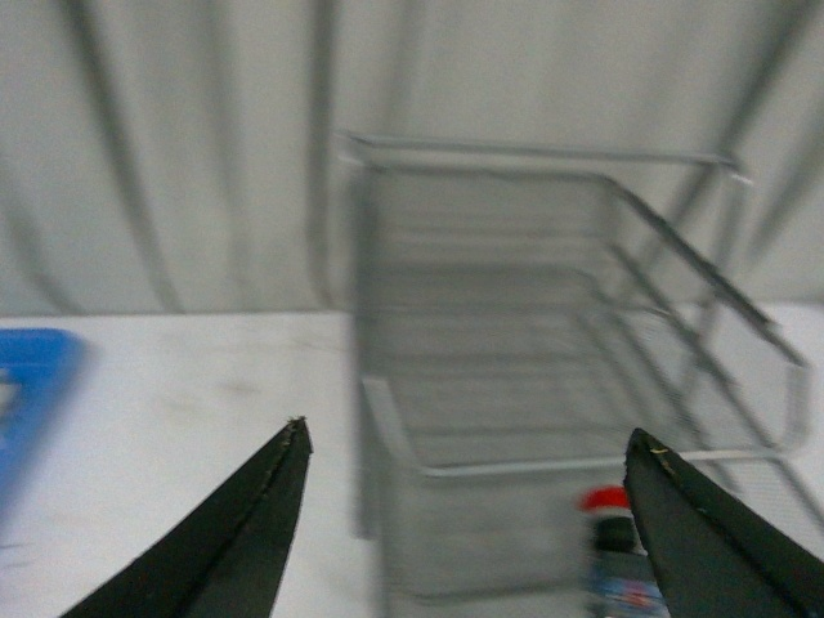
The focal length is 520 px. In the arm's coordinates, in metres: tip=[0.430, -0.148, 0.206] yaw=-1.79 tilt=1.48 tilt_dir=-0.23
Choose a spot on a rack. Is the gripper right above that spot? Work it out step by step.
Rack: at (541, 388)
Spot straight below the gripper: below the image
Error right in the image ≈ 0.153 m
Error up in the image ≈ 0.302 m
Image right, in the arm's axes = (cos(yaw), sin(yaw)) = (cos(-1.79), sin(-1.79)) = (-0.217, -0.976)
Image up, in the arm's axes = (-sin(yaw), cos(yaw)) = (0.976, -0.217)
Move = error right * image right + error up * image up = 0.153 * (-0.217, -0.976) + 0.302 * (0.976, -0.217) = (0.262, -0.215) m
New position = tip + move = (0.430, -0.148) + (0.262, -0.215) = (0.692, -0.363) m
Length of the move = sqrt(0.262^2 + (-0.215)^2) = 0.339 m
Lined up (within 0.02 m)? 0.339 >= 0.02, so no
